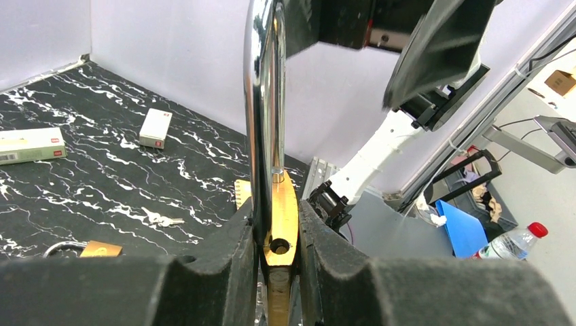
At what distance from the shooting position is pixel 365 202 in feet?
2.78

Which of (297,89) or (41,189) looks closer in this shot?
(41,189)

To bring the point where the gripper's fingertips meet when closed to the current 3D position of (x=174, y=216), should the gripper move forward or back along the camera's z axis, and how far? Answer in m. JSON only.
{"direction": "forward", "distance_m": 0.432}

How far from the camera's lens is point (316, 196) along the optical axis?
59.7 cm

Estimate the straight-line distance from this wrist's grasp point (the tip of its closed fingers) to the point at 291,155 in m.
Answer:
0.74

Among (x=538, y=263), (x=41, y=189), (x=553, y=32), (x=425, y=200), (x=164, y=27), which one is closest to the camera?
(x=41, y=189)

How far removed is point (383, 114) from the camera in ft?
2.56

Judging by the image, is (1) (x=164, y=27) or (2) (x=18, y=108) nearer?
(2) (x=18, y=108)

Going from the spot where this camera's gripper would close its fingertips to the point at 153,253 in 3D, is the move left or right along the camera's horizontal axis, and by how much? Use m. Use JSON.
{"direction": "left", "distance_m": 0.222}

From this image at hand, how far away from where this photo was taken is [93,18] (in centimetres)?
81.7

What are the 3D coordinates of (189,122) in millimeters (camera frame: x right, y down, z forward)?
(-259, -120, 814)

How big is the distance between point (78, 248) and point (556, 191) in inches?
121.90

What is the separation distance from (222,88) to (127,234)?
0.48 m

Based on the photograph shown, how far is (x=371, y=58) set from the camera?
70.1cm

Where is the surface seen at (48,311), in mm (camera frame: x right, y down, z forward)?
(-24, 15, 30)

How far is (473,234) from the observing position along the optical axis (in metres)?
0.90

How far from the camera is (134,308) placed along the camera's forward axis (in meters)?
0.03

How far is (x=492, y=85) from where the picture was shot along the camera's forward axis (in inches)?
26.75

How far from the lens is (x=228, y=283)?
2.54 inches

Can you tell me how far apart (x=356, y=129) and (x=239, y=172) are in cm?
34.8

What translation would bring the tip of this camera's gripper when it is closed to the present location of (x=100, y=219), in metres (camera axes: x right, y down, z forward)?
(-0.322, 0.077, 0.370)

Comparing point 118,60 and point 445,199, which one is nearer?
point 118,60

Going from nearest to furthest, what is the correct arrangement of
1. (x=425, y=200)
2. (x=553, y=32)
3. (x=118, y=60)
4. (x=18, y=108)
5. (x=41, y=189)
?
(x=41, y=189) < (x=553, y=32) < (x=18, y=108) < (x=118, y=60) < (x=425, y=200)

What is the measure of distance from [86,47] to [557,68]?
406.8 cm

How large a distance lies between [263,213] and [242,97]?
0.77 m

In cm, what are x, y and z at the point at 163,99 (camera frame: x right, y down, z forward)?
(-34.6, -19.3, 85.0)

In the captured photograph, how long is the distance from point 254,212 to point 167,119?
0.70m
